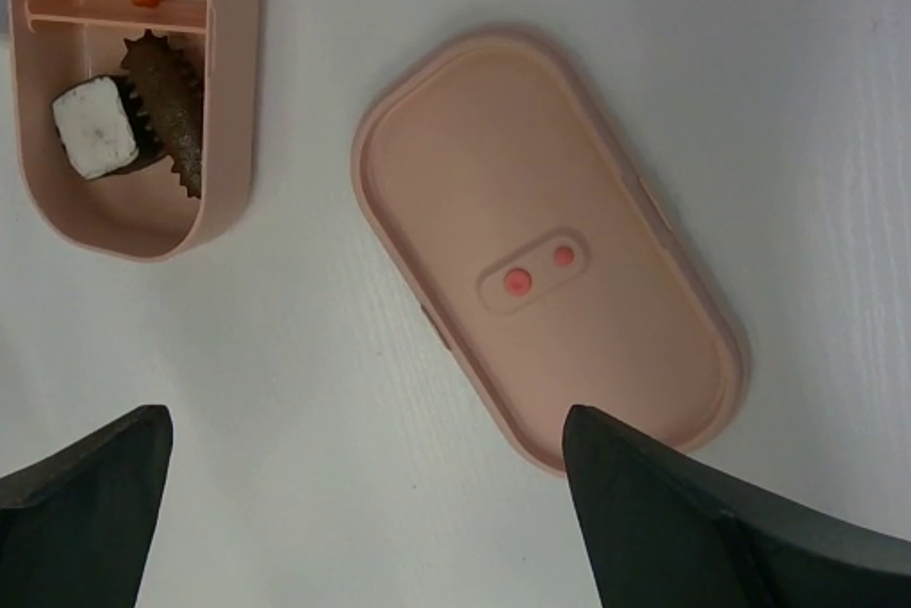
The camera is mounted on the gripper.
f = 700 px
> Suppose a grasp at the current spot misses the lid. Seen from the camera, which side of the lid did the empty grasp land on, right or left?
Left
> Suppose a hand presses on the camera-view left side of the lid and shoves it sideways; will the lid go toward the gripper or away from the gripper?
Away from the gripper
